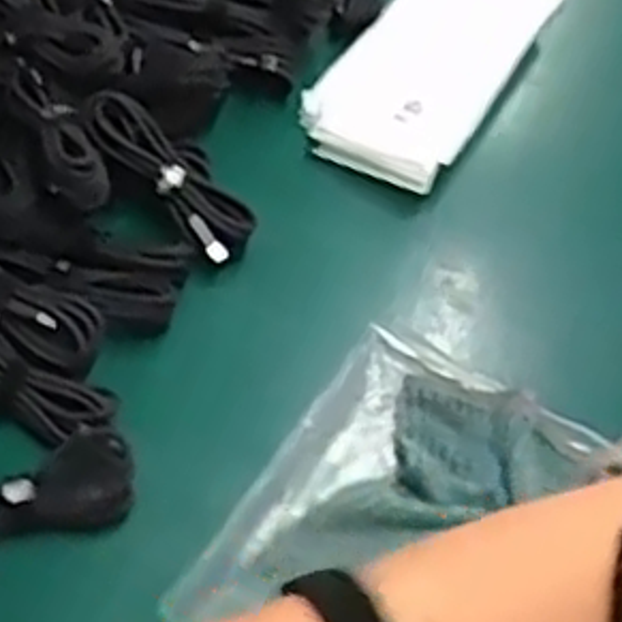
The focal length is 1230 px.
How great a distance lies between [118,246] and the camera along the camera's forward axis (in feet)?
2.109

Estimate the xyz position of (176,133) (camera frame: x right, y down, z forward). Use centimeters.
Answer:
(-7.3, -9.6, 66.4)

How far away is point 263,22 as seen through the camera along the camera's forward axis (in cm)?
73.3

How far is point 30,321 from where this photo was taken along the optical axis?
0.606 meters

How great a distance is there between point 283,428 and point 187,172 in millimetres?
147

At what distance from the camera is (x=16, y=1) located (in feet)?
2.221

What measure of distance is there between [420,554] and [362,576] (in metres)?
0.020

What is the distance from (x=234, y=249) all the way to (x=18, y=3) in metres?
0.187

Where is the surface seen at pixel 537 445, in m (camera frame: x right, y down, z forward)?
(0.107, 0.064, 0.607)

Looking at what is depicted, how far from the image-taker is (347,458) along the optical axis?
0.617 meters

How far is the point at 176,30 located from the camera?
71.3cm

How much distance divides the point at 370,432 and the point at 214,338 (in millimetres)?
95

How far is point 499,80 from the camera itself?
76.4cm

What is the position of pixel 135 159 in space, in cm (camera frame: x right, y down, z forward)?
(-9.4, -8.1, 65.4)

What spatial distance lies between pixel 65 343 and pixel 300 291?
0.134 meters

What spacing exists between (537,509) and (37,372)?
0.279m

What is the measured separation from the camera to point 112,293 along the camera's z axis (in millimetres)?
625

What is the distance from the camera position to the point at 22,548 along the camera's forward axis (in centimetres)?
56.9
